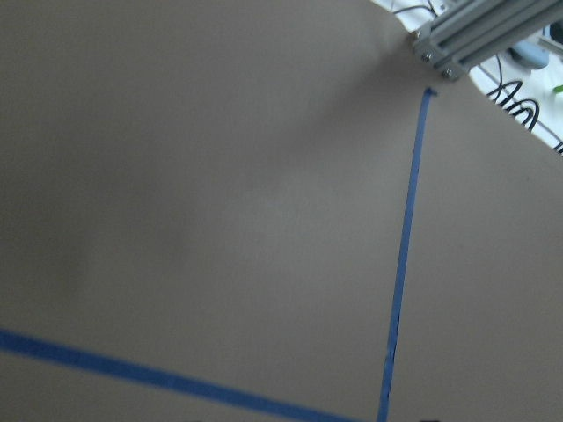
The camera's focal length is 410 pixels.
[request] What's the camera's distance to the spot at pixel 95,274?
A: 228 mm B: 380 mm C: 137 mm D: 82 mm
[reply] A
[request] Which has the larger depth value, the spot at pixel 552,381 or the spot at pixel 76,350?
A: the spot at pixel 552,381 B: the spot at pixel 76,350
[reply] A
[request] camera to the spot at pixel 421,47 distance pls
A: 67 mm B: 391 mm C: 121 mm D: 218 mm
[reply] B
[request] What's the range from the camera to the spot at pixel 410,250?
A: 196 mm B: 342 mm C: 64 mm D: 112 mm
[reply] B
